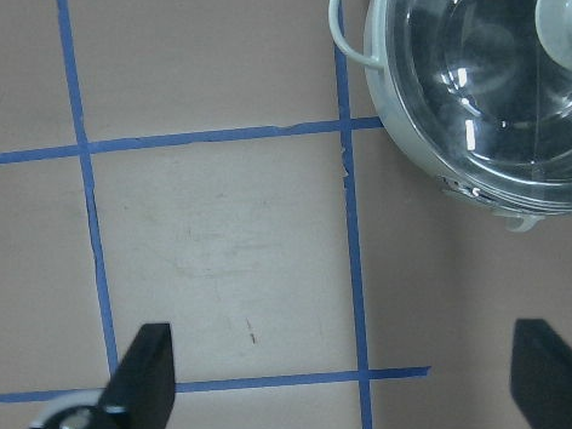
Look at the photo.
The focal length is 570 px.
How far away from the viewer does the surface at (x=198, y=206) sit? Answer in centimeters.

52.2cm

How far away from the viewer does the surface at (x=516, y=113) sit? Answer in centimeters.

44.8cm

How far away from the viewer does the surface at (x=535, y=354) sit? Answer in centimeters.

13.0cm

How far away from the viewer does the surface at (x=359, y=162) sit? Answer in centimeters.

50.7cm

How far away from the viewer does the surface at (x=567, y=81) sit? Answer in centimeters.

43.4cm

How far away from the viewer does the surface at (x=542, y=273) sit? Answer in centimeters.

51.3cm

